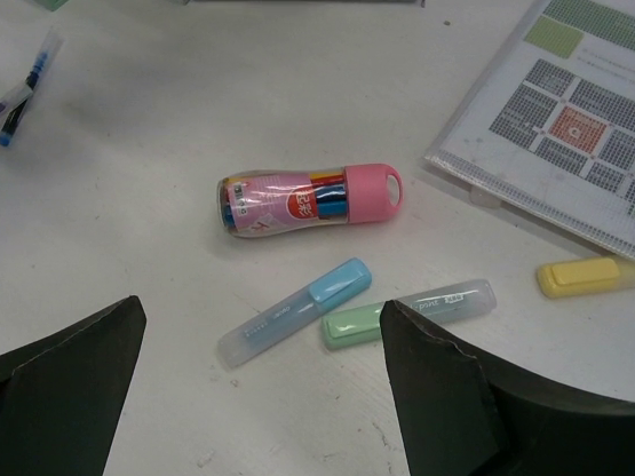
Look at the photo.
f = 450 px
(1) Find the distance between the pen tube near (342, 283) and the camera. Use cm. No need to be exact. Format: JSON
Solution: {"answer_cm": 31}
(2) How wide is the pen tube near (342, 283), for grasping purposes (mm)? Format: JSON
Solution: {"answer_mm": 23}
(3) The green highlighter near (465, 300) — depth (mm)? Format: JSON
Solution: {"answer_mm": 300}
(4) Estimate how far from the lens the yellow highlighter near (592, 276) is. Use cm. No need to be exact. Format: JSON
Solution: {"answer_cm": 29}
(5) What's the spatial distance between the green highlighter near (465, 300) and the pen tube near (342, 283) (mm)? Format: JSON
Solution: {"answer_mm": 83}
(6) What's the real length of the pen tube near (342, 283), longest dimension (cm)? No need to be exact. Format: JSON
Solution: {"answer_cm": 12}
